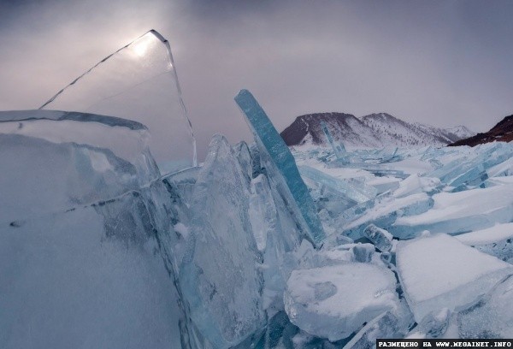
Edge to edge, how wide is the blue ice shard seen at [281, 167]? 0.17 meters
What is the maximum extent of the blue ice shard seen at [281, 167]? 1.00 meters
